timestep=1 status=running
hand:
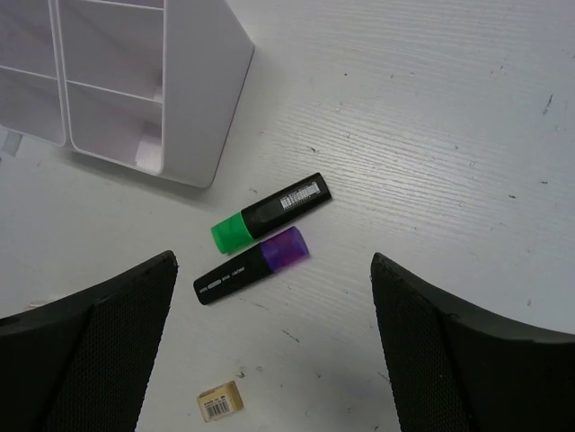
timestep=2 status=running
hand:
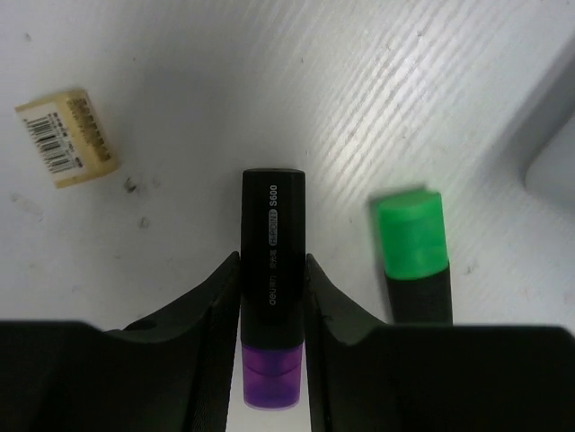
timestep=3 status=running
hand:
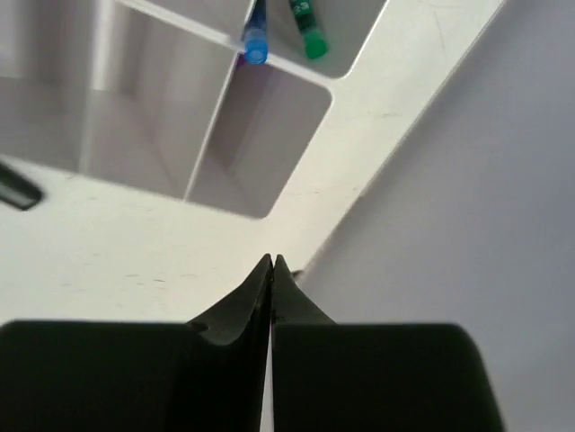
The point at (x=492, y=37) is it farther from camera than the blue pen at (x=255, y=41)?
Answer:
yes
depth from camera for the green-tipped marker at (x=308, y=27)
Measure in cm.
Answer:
17.3
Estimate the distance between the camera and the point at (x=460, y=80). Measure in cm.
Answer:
45.8
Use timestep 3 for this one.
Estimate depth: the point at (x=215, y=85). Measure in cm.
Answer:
17.9
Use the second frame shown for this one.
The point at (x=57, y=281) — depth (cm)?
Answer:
16.7
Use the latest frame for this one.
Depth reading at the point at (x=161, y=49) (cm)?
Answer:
23.3
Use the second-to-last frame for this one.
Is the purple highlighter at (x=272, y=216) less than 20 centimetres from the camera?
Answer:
yes
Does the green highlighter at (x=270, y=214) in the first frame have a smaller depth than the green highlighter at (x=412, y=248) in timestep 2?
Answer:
no
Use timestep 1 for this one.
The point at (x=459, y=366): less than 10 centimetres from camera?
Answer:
yes
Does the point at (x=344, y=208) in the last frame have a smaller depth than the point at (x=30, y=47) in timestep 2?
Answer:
no
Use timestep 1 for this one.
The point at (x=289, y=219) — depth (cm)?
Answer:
28.6
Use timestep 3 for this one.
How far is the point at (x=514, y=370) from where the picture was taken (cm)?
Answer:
43.6
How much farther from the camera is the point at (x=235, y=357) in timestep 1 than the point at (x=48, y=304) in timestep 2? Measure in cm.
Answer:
12.7
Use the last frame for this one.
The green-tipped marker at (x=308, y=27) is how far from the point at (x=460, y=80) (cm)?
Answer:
36.9
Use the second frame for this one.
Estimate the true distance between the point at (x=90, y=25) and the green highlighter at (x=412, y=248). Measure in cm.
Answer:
14.8
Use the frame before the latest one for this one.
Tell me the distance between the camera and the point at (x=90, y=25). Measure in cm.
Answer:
12.7
